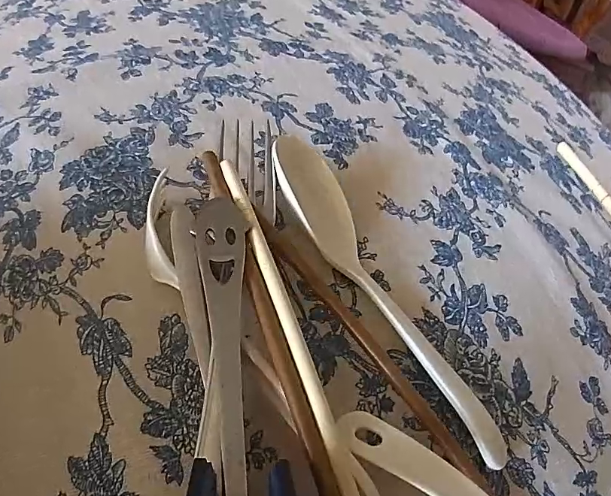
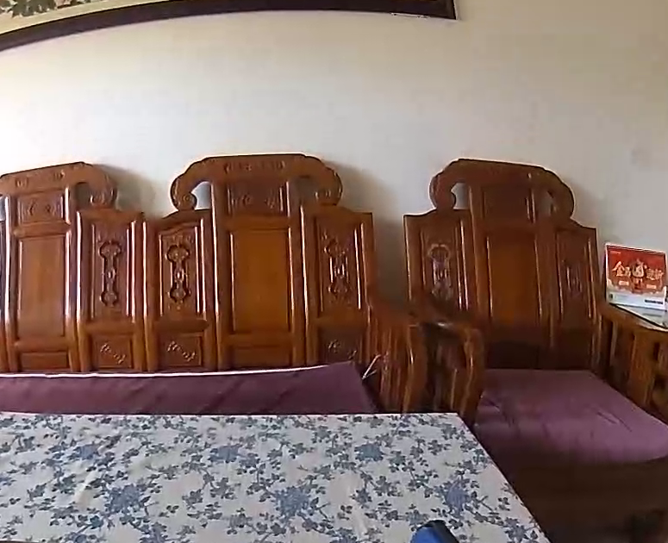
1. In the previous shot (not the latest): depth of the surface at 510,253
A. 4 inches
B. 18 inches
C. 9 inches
C. 9 inches
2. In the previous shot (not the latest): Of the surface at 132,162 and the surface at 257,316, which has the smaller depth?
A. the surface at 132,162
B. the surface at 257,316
B. the surface at 257,316
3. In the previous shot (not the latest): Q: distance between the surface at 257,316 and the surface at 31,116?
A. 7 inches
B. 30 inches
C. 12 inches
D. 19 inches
A. 7 inches
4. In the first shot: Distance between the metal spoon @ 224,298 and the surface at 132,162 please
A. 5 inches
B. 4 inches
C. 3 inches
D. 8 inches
B. 4 inches
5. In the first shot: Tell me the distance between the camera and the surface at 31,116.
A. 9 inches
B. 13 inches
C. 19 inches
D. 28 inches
A. 9 inches
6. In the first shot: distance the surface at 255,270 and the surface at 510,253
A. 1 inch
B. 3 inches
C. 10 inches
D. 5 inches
D. 5 inches
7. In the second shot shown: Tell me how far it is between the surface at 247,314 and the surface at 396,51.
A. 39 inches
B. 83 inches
A. 39 inches
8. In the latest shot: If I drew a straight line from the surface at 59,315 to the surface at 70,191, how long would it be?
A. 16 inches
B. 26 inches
A. 16 inches
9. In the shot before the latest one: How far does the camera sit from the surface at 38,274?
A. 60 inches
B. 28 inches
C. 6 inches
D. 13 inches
C. 6 inches
